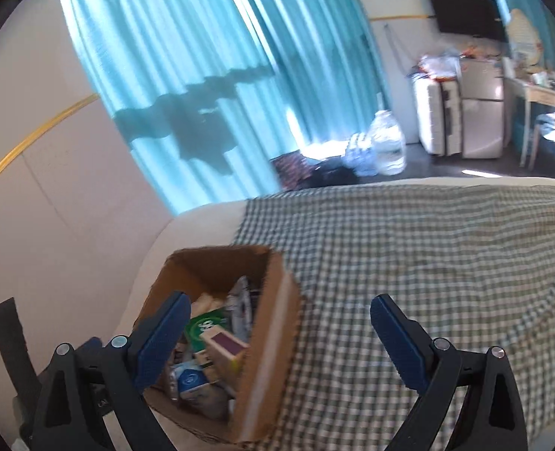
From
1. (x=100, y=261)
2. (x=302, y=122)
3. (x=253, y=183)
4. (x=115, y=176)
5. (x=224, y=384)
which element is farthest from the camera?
(x=302, y=122)

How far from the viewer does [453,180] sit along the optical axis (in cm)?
42.3

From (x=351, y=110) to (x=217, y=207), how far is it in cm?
169.3

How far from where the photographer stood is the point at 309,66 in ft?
5.359

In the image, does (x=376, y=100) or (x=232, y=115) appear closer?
(x=232, y=115)

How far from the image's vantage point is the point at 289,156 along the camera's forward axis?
177.8cm

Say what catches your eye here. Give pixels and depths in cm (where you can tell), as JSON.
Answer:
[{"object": "green carton", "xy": [203, 326]}, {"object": "green checked cloth", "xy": [413, 258], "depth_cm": 36.3}, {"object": "brown carton", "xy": [226, 346]}, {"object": "box", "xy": [270, 352]}]

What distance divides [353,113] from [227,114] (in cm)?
124.2

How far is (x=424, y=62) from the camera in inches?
42.07

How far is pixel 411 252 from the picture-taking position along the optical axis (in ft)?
1.220

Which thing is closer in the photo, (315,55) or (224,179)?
(224,179)

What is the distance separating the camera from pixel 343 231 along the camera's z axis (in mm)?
461

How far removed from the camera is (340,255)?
16.79 inches

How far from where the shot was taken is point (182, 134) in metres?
0.858

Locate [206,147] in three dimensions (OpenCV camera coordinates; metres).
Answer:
(-0.325, -0.353, 0.973)

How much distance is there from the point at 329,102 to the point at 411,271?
6.264 feet

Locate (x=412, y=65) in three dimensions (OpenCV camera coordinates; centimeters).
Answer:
(107.2, -129.1, 127.8)

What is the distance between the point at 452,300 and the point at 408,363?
1.072ft
